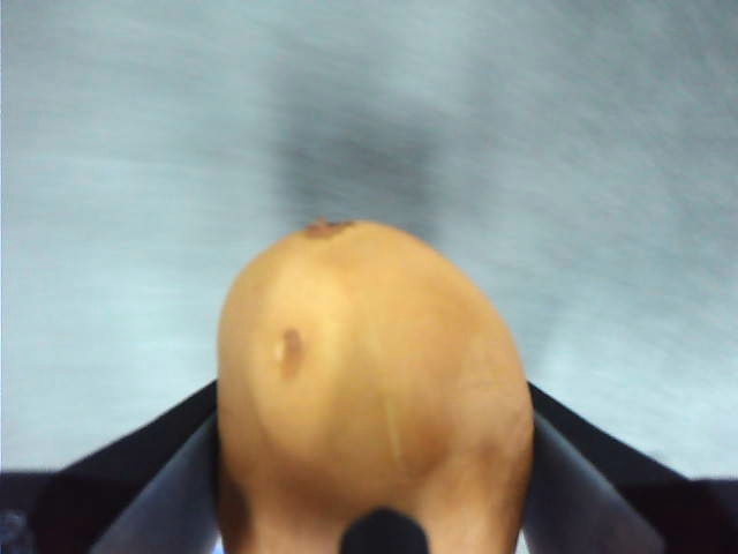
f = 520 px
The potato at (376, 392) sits 7 centimeters from the camera.
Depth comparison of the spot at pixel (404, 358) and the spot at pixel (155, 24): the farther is the spot at pixel (155, 24).
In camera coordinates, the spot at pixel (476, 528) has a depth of 8 centimeters.
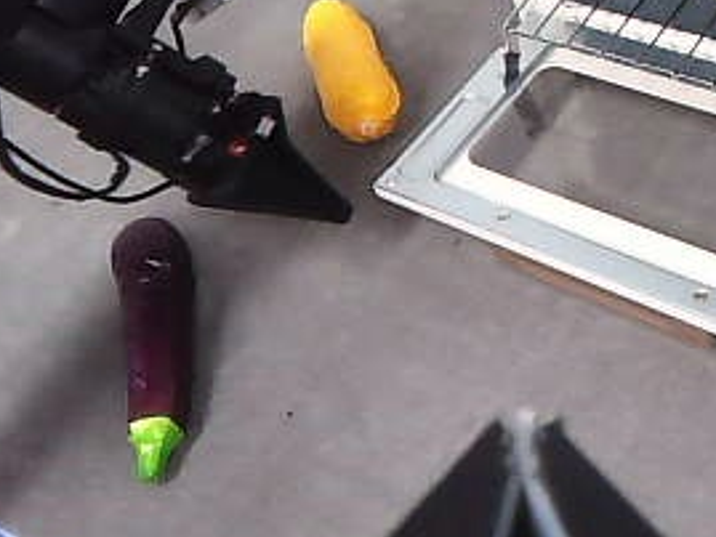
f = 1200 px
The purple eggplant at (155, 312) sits 70 centimeters from the camera.
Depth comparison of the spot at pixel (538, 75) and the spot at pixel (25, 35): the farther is the spot at pixel (538, 75).
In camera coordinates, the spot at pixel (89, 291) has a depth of 77 centimeters.
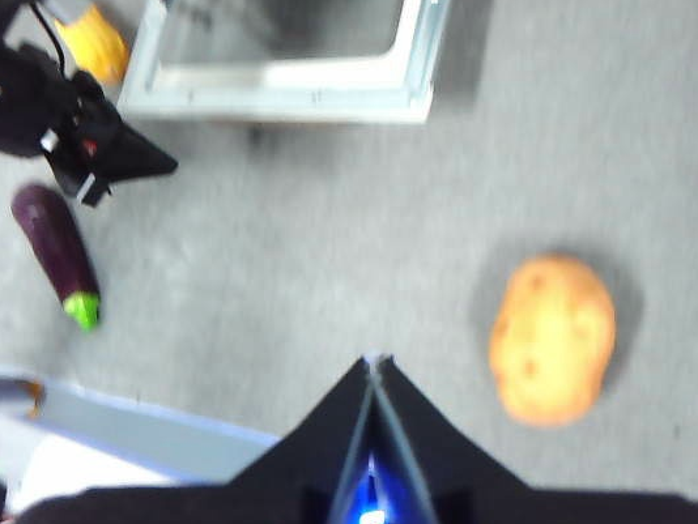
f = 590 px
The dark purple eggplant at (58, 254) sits 55 centimeters from the camera.
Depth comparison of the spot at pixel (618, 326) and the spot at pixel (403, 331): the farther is the spot at pixel (403, 331).
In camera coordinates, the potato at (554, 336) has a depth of 31 centimeters.
